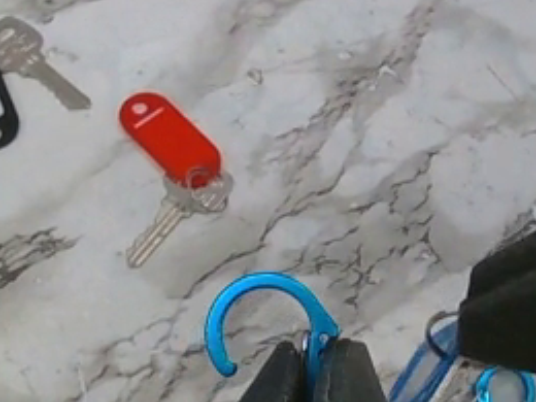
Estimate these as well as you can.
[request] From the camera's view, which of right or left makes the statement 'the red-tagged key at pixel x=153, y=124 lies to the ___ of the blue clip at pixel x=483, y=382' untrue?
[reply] right
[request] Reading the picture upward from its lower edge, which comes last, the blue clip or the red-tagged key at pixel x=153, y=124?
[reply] the red-tagged key
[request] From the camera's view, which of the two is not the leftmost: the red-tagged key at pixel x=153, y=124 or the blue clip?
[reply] the blue clip
